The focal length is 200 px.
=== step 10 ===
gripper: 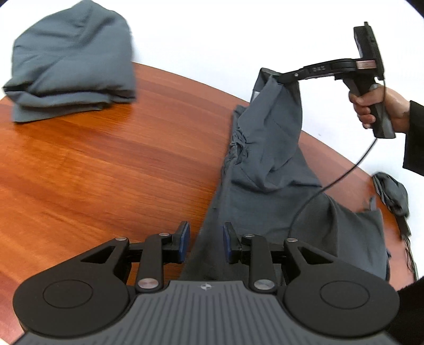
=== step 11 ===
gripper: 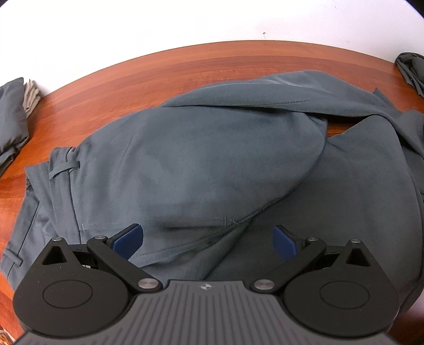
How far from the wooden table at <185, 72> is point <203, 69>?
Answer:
approx. 3.5 centimetres
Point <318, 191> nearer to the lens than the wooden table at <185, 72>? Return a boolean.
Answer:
true
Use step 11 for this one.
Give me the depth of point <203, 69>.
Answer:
approx. 33.3 centimetres
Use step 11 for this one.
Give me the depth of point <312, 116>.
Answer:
approx. 23.5 centimetres
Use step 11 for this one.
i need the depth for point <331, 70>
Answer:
approx. 31.0 centimetres
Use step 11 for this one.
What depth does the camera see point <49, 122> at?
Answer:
approx. 33.9 centimetres
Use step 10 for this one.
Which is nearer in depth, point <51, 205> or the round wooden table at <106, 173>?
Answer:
point <51, 205>
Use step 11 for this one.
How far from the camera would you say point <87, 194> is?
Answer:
approx. 19.3 centimetres
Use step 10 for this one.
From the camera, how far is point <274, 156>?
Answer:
approx. 35.7 centimetres
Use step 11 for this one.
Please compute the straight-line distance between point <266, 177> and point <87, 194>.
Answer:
approx. 20.1 centimetres
